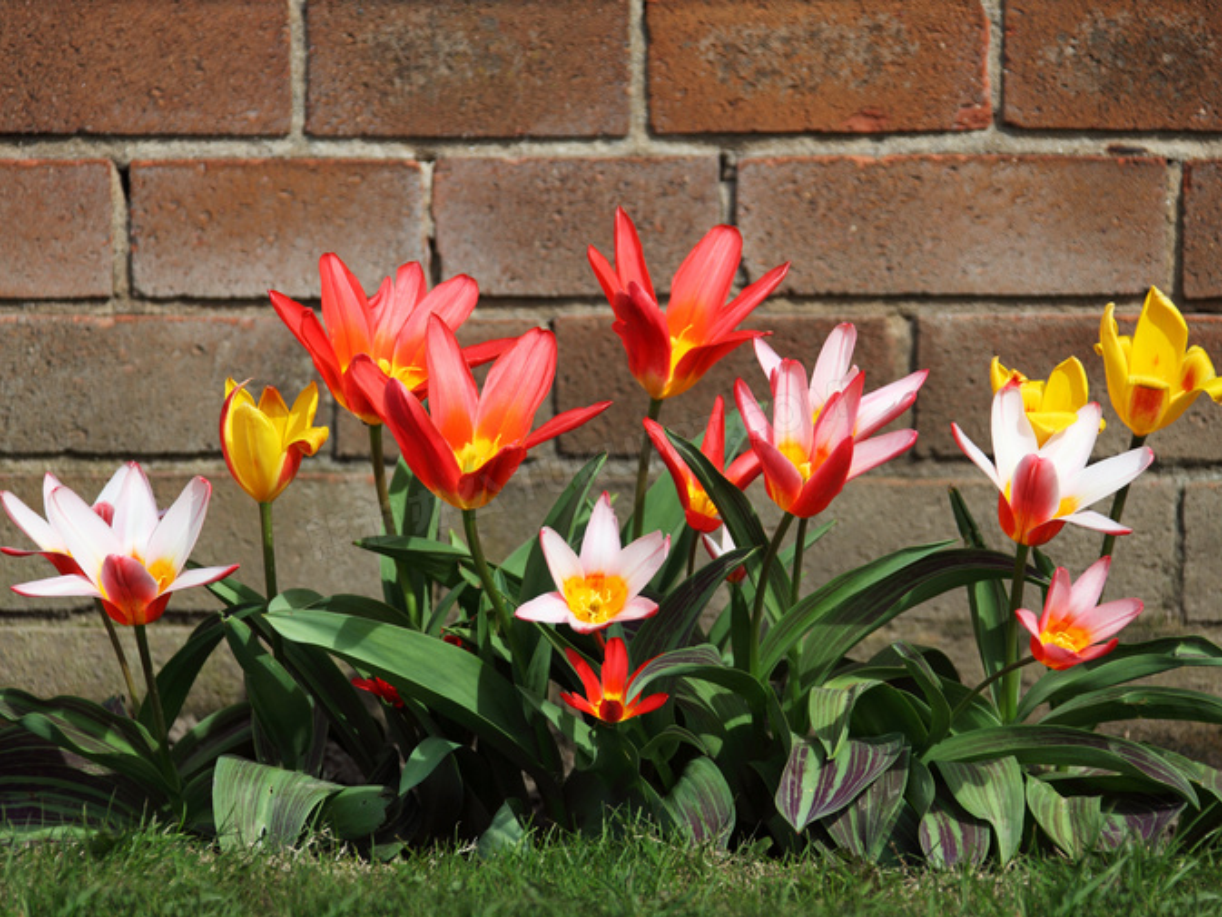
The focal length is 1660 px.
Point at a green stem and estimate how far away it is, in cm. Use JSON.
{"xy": [1014, 634], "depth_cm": 73.9}
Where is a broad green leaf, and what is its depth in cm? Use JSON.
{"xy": [1064, 750], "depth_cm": 71.3}
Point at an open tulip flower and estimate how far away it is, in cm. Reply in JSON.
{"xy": [376, 331], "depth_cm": 73.4}
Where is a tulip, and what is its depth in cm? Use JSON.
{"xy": [478, 420], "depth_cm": 68.5}
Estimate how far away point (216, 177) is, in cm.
90.3
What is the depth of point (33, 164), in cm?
90.3
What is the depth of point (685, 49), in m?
0.90
